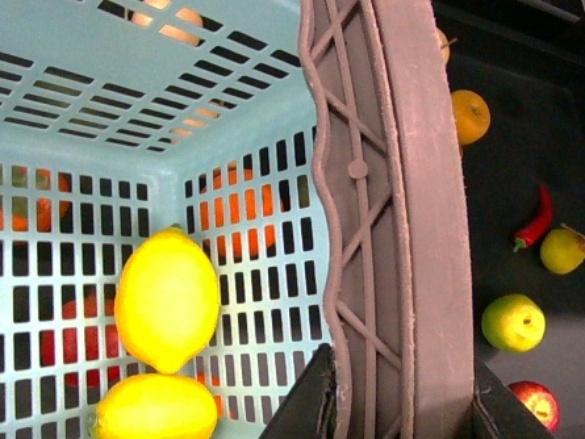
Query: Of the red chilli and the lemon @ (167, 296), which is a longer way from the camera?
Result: the red chilli
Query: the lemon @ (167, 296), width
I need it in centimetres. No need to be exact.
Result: around 7 centimeters
